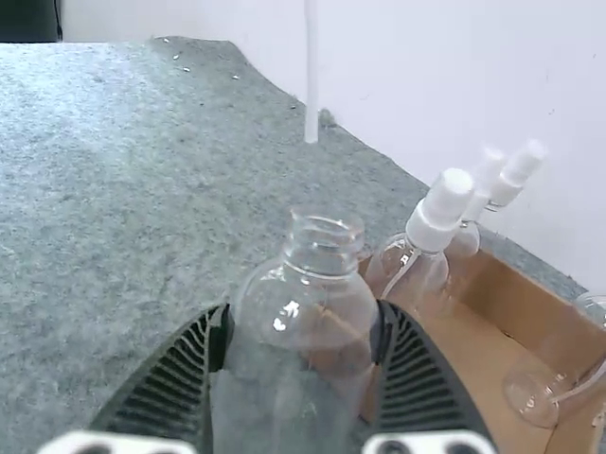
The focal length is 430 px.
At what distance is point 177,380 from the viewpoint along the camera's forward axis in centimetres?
9.4

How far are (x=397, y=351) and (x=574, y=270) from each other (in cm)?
39.2

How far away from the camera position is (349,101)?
544 millimetres

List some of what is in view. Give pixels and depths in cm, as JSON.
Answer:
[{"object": "uncapped bottle", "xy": [302, 284], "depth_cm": 11.6}]

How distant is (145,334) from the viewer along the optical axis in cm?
24.7

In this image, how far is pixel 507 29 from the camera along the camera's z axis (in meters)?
0.41

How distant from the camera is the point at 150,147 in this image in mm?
395

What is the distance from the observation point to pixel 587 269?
1.356ft

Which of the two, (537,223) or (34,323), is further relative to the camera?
(537,223)

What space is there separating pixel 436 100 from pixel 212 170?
256 millimetres

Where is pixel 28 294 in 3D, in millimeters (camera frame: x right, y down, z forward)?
(-163, 38, 247)

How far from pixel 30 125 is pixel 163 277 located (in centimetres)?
21.3

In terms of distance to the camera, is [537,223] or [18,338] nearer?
[18,338]

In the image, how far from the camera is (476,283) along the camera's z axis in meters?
0.33

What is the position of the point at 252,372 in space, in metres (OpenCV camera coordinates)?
(-0.016, 0.039, 0.117)

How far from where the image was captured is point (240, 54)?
0.65 meters

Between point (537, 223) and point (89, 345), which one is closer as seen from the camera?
point (89, 345)

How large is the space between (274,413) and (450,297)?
24.7cm
